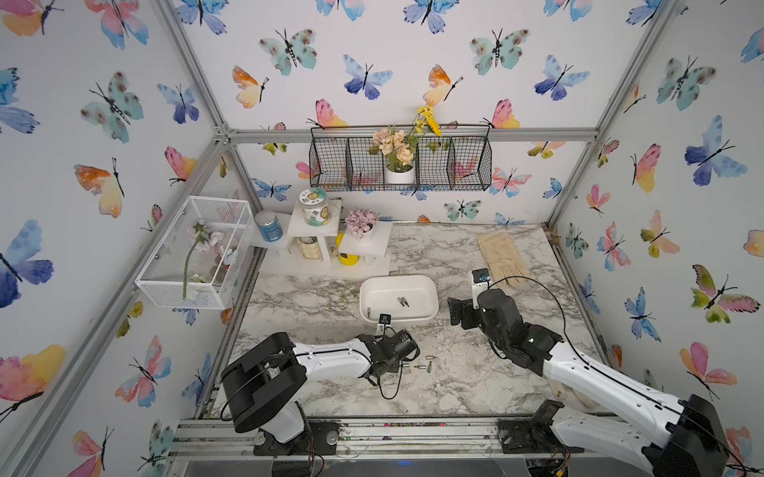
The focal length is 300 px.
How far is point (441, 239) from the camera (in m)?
1.19
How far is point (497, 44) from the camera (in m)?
0.79
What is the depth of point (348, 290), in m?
1.03
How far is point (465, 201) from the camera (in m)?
1.19
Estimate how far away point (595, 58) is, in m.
0.81
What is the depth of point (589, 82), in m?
0.85
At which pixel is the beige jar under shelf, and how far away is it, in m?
(309, 247), 1.049 m
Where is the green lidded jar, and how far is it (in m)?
(316, 211), 0.866 m
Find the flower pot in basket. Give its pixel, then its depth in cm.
(397, 149), 82.5 cm
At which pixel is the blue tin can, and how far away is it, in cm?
(271, 230), 92.5 cm
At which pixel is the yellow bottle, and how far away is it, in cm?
(346, 259), 105.1 cm
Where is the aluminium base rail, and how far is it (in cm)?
(208, 440), 76.4 cm
